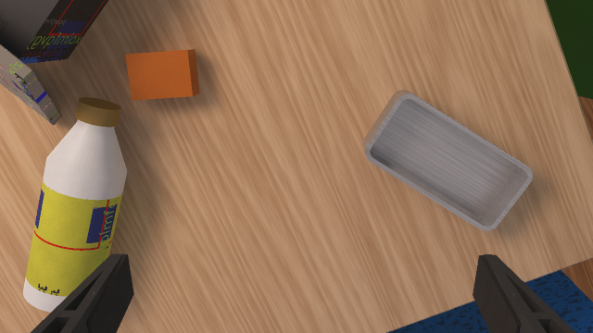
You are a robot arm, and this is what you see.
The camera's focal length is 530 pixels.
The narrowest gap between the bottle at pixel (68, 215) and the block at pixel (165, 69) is 1 cm.
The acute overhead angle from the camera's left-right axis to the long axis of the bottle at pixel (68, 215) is 74°.
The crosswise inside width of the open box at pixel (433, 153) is 5 cm.
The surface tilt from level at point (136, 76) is 0°.
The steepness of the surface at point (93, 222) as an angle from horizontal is 44°.
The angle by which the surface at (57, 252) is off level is 4°.
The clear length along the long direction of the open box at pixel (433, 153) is 11 cm.
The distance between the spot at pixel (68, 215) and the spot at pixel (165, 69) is 13 cm.
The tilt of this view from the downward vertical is 14°.
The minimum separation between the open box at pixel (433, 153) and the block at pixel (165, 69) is 13 cm.
